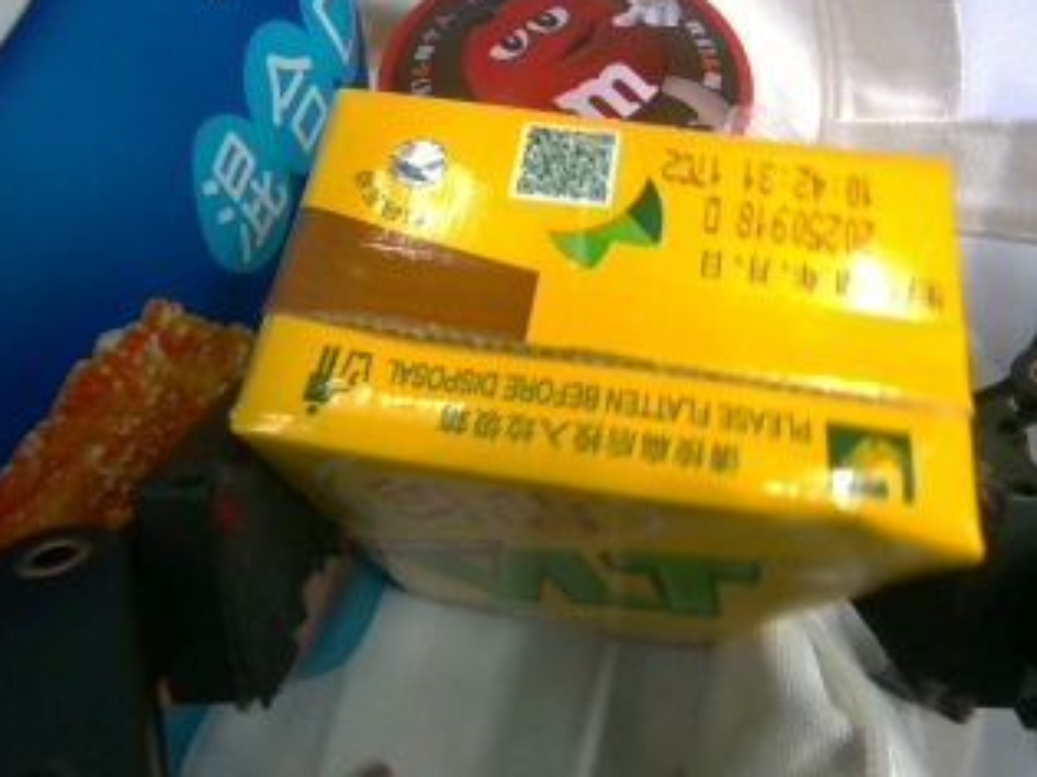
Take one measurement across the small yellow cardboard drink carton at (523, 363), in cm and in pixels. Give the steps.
Real size: about 5.8 cm
Edge pixels: (262, 332), (971, 417)
Size in pixels = sqrt((971 - 262)^2 + (417 - 332)^2) = 714 px
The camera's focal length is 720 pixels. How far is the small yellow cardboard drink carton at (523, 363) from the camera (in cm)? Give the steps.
Distance from the camera = focal length * real size / size in pixels = 720 * 5.8 / 714 = 5.8 cm
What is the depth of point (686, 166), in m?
0.06
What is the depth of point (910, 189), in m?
0.06
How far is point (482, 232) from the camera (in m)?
0.06
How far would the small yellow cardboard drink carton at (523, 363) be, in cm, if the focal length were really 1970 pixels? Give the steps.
Distance from the camera = focal length * real size / size in pixels = 1970 * 5.8 / 714 = 16.0 cm
